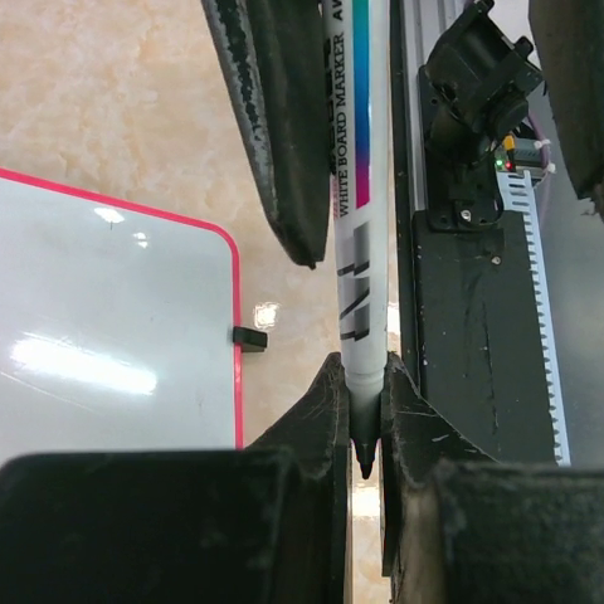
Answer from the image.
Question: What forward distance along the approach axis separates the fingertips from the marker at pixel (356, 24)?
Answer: 6 millimeters

